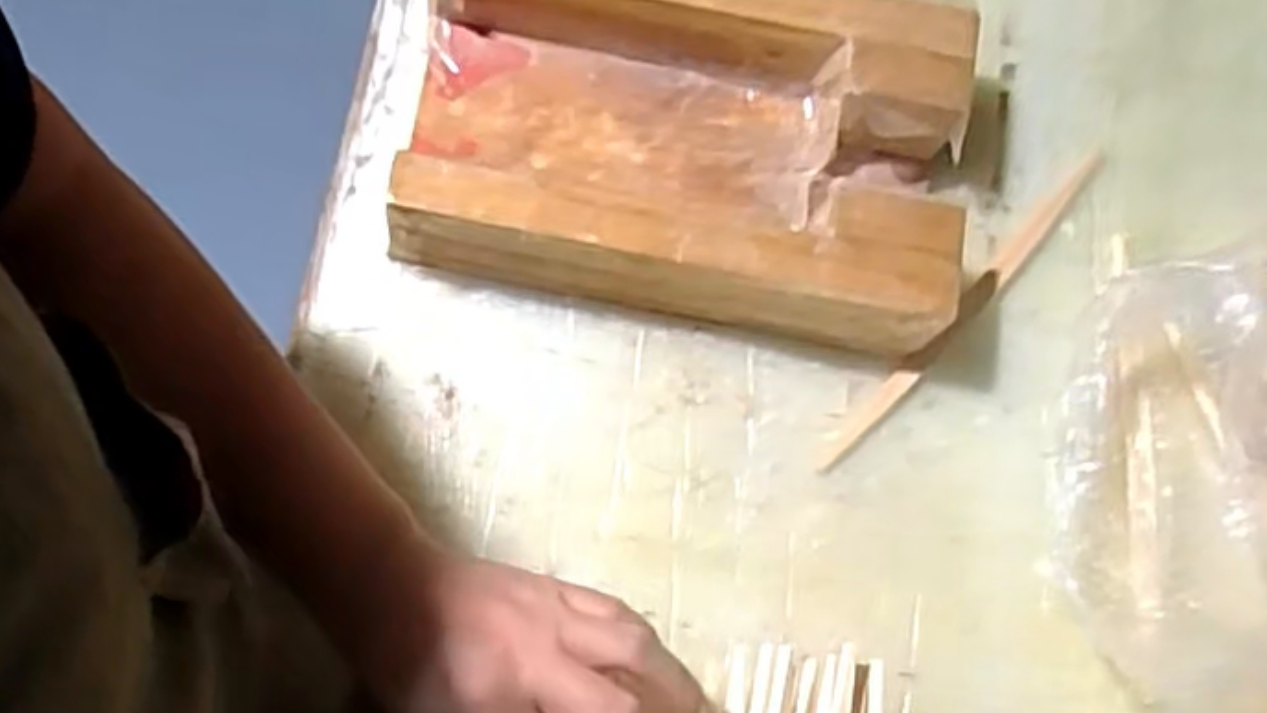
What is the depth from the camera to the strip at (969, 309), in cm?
57.9
